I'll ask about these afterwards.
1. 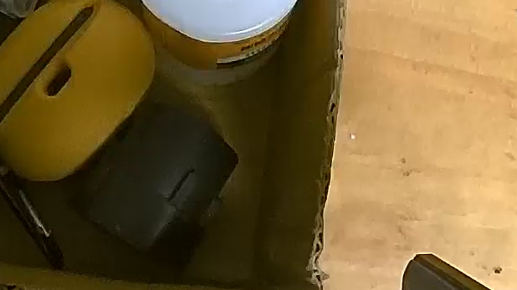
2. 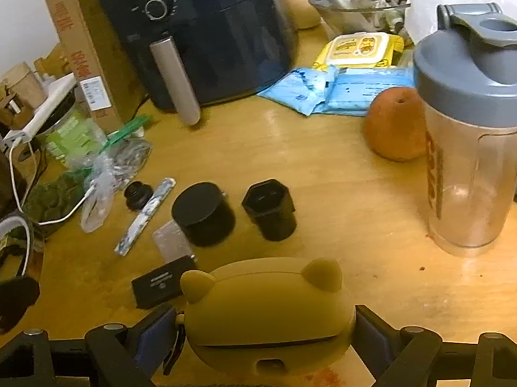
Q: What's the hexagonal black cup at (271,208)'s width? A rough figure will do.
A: 4 cm.
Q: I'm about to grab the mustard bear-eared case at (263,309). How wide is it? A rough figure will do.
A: 6 cm.
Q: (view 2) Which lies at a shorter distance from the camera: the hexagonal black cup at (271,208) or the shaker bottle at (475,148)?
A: The shaker bottle.
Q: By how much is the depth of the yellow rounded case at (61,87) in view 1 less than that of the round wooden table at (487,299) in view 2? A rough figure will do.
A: 4 cm.
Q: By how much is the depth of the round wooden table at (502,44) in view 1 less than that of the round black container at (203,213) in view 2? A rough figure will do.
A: 10 cm.
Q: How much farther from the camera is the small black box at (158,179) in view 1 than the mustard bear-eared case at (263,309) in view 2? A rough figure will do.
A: 9 cm.
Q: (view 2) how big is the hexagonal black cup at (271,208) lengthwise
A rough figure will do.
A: 6 cm.
